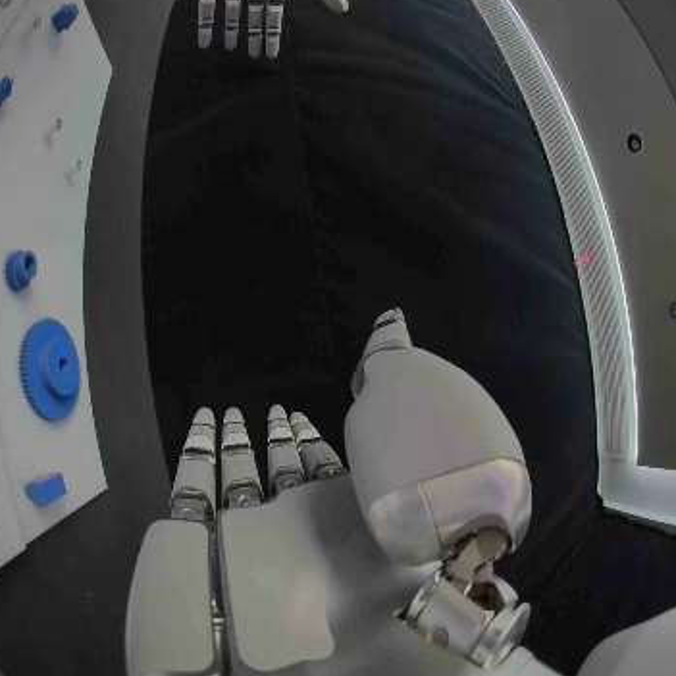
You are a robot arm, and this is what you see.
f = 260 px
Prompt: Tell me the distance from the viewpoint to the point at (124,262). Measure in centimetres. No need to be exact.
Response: 26 cm

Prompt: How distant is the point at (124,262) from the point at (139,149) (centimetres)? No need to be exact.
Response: 16 cm

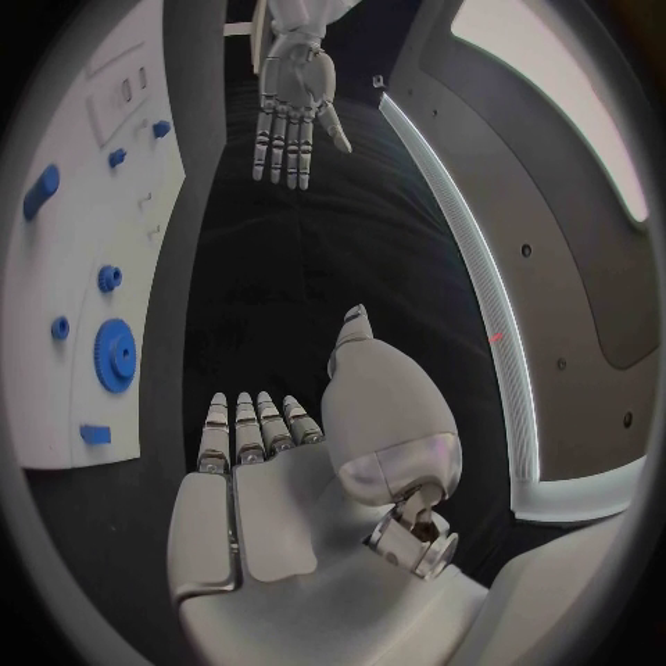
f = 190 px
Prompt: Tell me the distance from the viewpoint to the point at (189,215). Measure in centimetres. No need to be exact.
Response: 31 cm

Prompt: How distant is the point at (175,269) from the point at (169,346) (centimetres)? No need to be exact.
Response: 11 cm

